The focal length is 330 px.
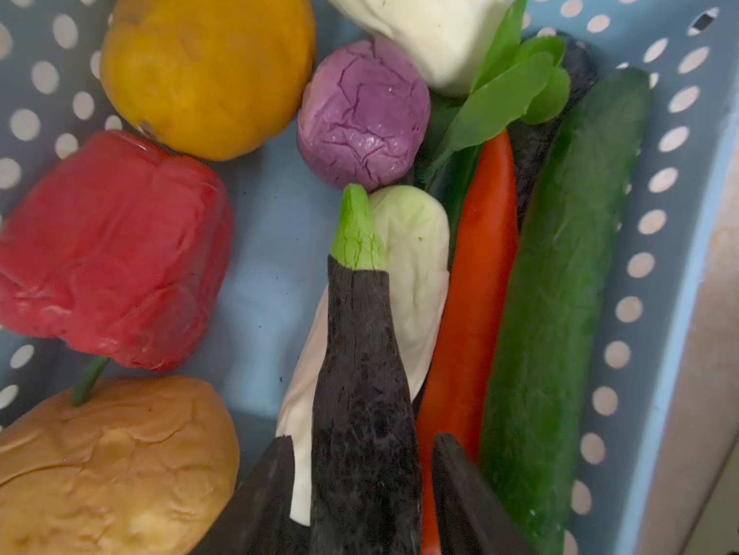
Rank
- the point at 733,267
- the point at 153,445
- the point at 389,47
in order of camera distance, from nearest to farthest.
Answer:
1. the point at 153,445
2. the point at 389,47
3. the point at 733,267

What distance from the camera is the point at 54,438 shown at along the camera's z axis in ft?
0.311

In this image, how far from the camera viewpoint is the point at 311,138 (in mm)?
116

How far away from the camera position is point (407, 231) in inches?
4.98

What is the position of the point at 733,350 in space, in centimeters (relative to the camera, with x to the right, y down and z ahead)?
(22.5, 4.2, 21.1)

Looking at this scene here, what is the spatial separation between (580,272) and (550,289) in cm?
1.0

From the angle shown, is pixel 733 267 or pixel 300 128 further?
pixel 733 267

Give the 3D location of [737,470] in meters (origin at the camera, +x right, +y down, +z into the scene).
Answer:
(0.213, 0.105, 0.199)

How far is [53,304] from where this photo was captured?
9.0 cm

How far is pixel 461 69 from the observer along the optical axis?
0.137m

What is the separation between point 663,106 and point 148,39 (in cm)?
17.9

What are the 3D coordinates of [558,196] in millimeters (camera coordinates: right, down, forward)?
(66, -27, 117)

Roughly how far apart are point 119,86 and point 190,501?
0.123m

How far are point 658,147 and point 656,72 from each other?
0.035 m

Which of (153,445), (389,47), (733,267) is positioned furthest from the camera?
(733,267)

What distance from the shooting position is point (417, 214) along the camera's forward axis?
12.8 centimetres

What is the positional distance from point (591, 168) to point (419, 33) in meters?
0.079

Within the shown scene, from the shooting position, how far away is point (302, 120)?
0.384 ft

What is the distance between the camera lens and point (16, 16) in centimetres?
8.2

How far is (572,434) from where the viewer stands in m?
0.102

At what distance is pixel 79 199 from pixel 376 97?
10.0cm

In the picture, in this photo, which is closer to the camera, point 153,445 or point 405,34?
point 153,445

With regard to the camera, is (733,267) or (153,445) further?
(733,267)
